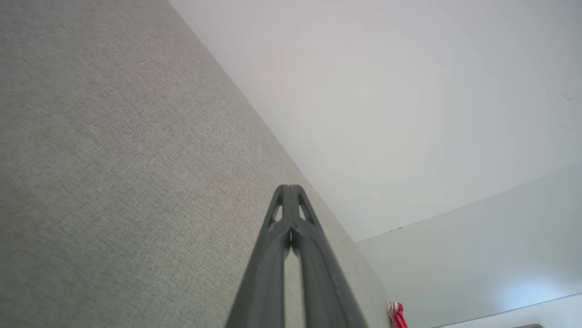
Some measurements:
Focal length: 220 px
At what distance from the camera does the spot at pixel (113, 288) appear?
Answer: Its depth is about 12.8 centimetres.
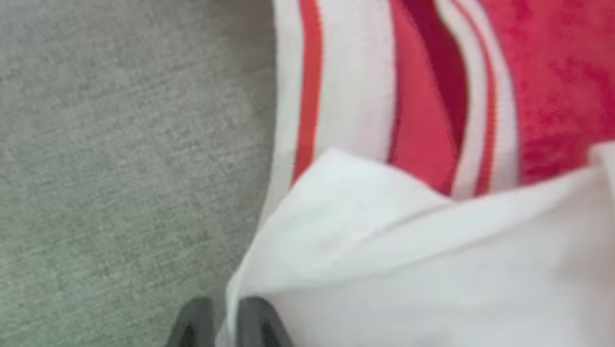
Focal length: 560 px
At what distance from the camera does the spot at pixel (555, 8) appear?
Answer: Its depth is about 13.0 centimetres.
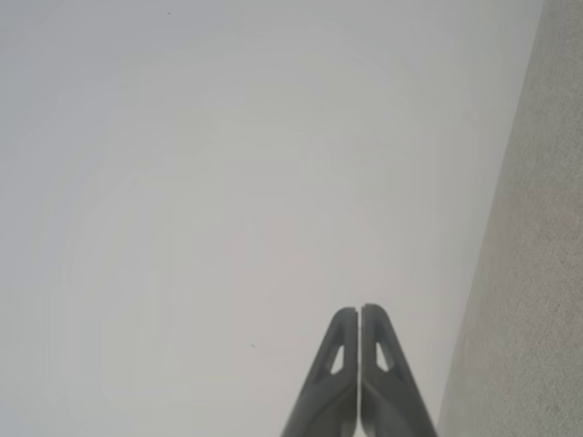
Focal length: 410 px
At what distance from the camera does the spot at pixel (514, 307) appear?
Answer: Its depth is about 29.4 centimetres.
